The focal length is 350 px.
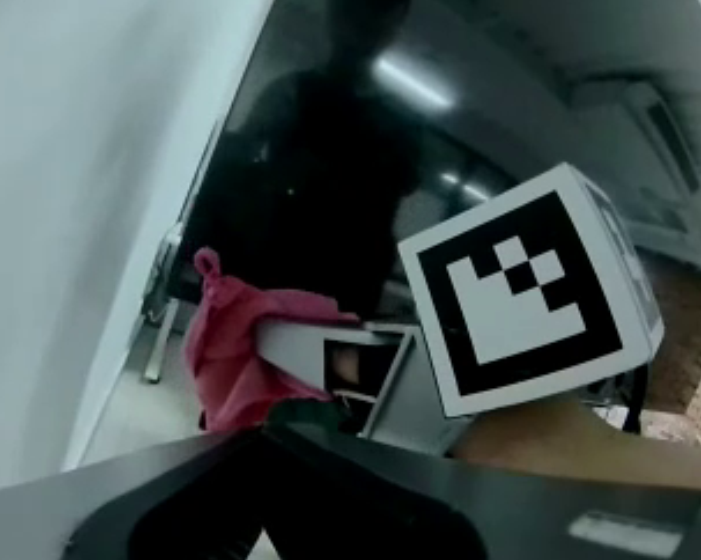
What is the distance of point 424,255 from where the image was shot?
0.130 m

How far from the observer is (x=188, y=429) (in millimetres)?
1466

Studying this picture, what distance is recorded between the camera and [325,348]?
0.171 metres

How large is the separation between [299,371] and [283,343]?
0.020 meters

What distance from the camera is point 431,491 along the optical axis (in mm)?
75

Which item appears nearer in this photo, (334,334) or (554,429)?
(554,429)

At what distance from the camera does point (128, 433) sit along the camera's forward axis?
48.90 inches

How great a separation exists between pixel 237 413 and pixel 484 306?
0.167 meters

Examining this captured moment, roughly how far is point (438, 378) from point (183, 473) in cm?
8.4

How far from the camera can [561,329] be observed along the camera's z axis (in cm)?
10.2

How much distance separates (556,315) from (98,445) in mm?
1577

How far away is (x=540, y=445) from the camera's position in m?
0.120

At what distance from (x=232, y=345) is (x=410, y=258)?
0.140m

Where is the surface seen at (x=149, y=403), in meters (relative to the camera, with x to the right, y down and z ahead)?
(-0.916, 0.618, 1.442)

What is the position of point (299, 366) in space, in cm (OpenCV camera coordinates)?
(-2.5, 4.6, 18.2)

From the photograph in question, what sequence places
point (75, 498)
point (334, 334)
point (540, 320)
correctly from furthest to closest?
point (334, 334) → point (540, 320) → point (75, 498)

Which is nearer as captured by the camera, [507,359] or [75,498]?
[75,498]

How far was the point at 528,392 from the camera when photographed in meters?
0.106

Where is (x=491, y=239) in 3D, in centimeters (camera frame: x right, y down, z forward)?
(4.7, -1.3, 11.7)

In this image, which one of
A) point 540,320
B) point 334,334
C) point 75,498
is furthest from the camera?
point 334,334

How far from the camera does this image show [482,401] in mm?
113

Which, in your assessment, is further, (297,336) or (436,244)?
(297,336)
